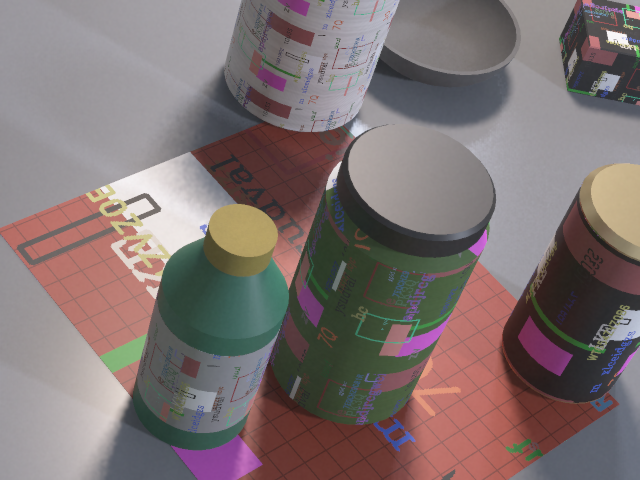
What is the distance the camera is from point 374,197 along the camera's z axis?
2.026 feet

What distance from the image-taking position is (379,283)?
2.066 feet

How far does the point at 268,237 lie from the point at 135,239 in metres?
0.168

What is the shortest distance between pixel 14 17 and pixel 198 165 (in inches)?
5.98

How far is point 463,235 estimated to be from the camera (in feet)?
2.025

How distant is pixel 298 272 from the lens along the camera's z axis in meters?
0.678

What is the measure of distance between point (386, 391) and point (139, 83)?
0.862 feet

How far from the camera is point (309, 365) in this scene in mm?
686

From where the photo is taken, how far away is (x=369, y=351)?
663 millimetres

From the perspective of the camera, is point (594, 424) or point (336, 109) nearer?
point (594, 424)

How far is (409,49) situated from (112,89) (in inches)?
7.88

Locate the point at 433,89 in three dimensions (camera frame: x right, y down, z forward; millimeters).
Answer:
(72, -95, 904)

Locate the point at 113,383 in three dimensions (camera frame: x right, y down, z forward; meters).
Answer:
(-0.100, 0.070, 0.697)

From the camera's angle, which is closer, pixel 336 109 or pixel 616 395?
pixel 616 395

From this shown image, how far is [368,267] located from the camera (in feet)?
2.054

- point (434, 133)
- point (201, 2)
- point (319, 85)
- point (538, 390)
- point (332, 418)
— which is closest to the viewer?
point (434, 133)

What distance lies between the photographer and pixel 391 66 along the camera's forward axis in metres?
0.884
